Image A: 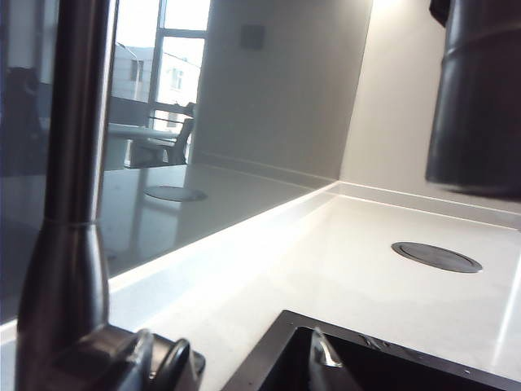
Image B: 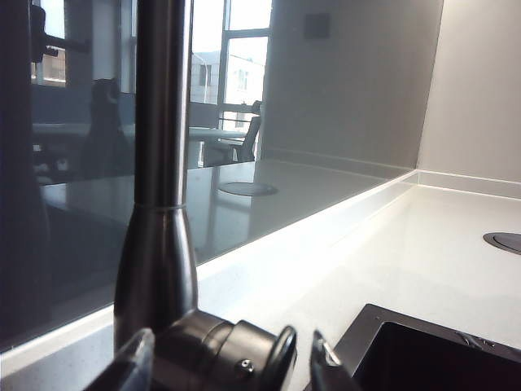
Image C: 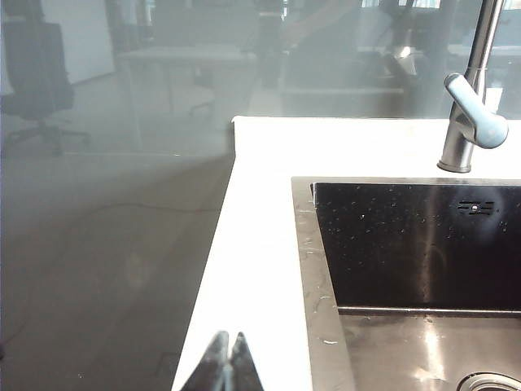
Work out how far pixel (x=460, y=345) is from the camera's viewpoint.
Roughly 0.504 meters from the viewpoint.
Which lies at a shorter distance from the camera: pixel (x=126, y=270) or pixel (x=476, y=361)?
The nearer one is pixel (x=476, y=361).
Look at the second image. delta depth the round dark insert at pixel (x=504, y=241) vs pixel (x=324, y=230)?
Roughly 0.111 meters.
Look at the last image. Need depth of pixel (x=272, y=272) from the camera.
I'd say 0.305 meters.
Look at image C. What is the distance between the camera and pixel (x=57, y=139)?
Close to 0.619 meters.
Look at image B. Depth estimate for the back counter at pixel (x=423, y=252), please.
0.598 meters from the camera.
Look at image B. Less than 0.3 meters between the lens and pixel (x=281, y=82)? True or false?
False.
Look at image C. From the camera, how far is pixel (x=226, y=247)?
Pixel (x=226, y=247) sits about 0.337 meters away.
